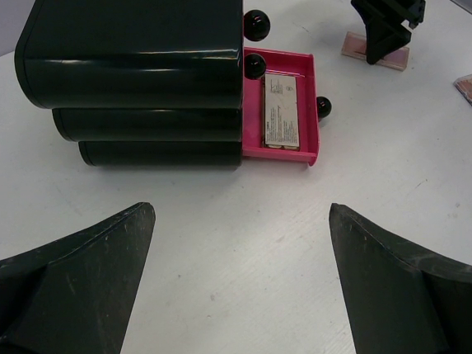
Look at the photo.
To bring the tool in line with the slim tan-and-silver case at x=282, y=110, nudge it right.
To bring the tool in line with the black box at x=134, y=47, nudge it left.
Along the gripper's pointing direction, the slim tan-and-silver case at x=282, y=110 lies ahead of the fingertips by 270 millimetres.
Looking down the gripper's axis, the fingertips are behind the black box at x=134, y=47 by 174 millimetres.
